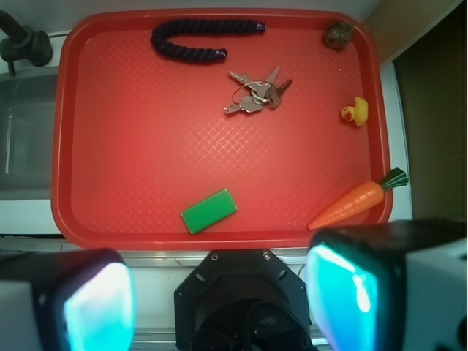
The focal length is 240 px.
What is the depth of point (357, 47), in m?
0.313
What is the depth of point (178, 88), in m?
0.307
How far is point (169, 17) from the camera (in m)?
0.300
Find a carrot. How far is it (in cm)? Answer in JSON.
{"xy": [356, 201], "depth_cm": 27.8}
